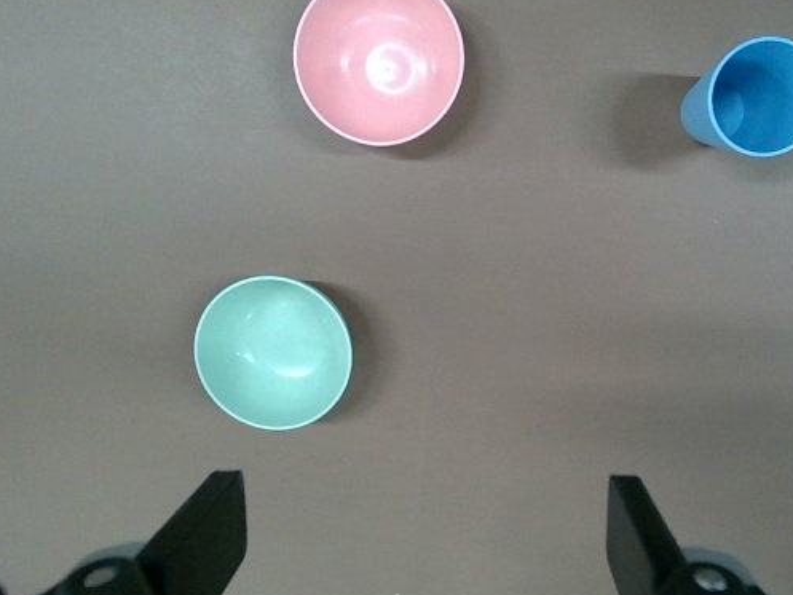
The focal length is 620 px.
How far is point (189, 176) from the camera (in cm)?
55.4
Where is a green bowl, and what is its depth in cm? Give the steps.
Location: (272, 353)
Opposite edges: (193, 353), (351, 353)
Span in pixels = 351 - 193 = 158 px
Physical span ~ 13.3 cm
Distance from the camera = focal length * physical span / span in pixels = 620 * 13.3 / 158 = 52.2 cm
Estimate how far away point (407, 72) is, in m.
0.526
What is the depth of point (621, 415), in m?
0.577
